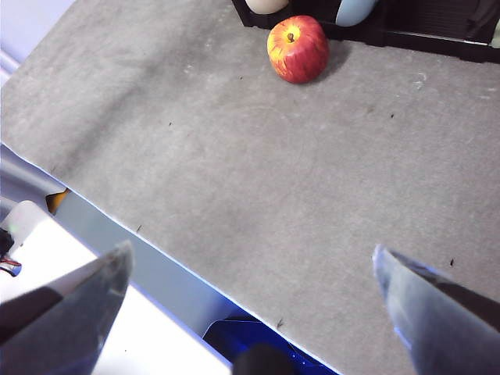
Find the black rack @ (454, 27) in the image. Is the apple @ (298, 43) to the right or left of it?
left
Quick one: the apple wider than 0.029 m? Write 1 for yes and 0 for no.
1
